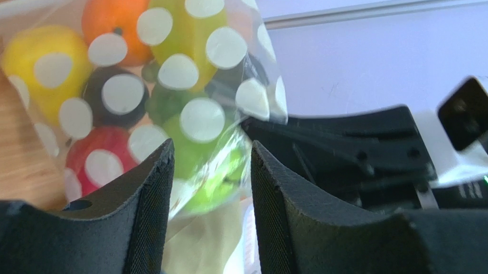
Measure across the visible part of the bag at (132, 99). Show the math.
True size ~ 18.5 cm
Edges: (33, 124), (277, 63)
Apparent size = sqrt((277 - 33)**2 + (124 - 63)**2) = 252 px
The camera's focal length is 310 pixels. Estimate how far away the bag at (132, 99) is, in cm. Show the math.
Depth = focal length * true size / apparent size = 310 * 18.5 / 252 = 22.8 cm
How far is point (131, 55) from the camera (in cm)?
22.0
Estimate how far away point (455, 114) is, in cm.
21.2
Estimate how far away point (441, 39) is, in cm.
70.0
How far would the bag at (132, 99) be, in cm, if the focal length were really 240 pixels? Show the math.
Depth = focal length * true size / apparent size = 240 * 18.5 / 252 = 17.6 cm
